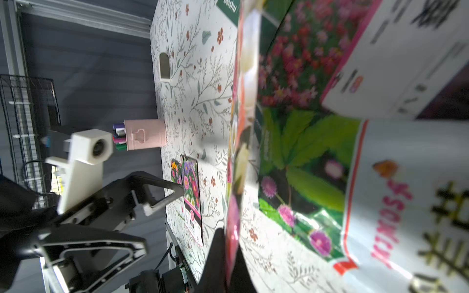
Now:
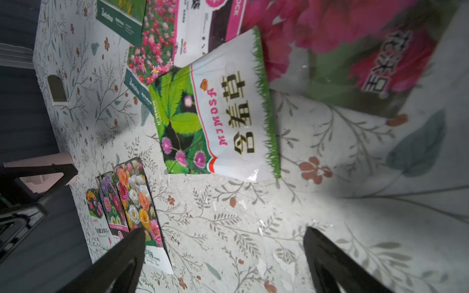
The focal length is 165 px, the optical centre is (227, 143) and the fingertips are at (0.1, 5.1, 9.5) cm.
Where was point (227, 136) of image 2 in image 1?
[398, 259]
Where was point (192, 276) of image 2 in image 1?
out of view
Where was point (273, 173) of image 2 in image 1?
out of view
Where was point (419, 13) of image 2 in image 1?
out of view
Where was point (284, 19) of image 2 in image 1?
out of view
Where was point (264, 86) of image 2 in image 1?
out of view
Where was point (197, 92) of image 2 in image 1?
[360, 170]
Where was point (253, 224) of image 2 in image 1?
out of view
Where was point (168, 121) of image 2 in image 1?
[283, 166]
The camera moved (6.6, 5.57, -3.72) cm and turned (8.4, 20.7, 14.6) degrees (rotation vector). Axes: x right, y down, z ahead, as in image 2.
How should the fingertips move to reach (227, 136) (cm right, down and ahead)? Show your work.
In image 1: (398, 259)
Lens distortion: small
Corrected for the turn = (398, 259) rotated by (-8.4, -20.7, -14.6) degrees = (333, 227)
Disparity in x = 333 − 227 = 106 px
Pixels from centre = 333 − 227 = 106 px
Depth = (focal length × move right − pixels from centre × move ahead) ÷ disparity = (165 × 6.6 − 106 × (-3.72)) ÷ 106 = (1089 − (-394.32)) ÷ 106 = 1483.32 ÷ 106 = 14.0 cm
Right of the camera = (x − centre x) × depth ÷ focal length = (227 − 227) × 14.0 ÷ 165 = 0.0 cm
Down from the camera = (y − centre y) × depth ÷ focal length = (136 − 143) × 14.0 ÷ 165 = -0.6 cm
Offset = (right, down, depth) − fingertips = (0.0, -0.6, 14.0) − (0.1, 5.1, 9.5) = (-0.1, -5.7, 4.5) cm
If I closed now, would that point be between the fingertips? no
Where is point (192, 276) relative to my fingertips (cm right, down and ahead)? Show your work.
In image 1: out of view, so can't triangulate
Depth by eye ≈ 22.0 cm
Right of the camera ≈ -4.6 cm
Down from the camera ≈ 16.5 cm
Offset = (right, down, depth) − fingertips = (-4.6, 16.5, 22.0) − (0.1, 5.1, 9.5) = (-4.7, 11.4, 12.5) cm
If I closed now, would that point be between the fingertips? no
